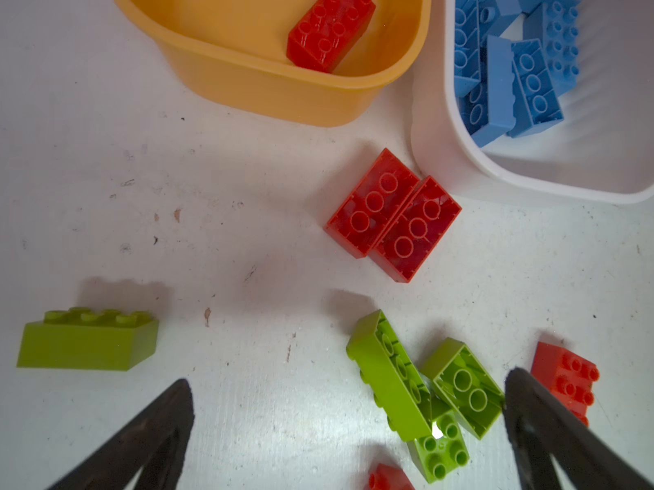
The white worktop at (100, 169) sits 171 mm from the camera.
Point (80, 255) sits 165 mm from the camera.
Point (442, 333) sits 203 mm from the camera.
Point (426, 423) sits 158 mm from the camera.
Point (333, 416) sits 183 mm from the camera.
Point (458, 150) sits 155 mm from the camera.
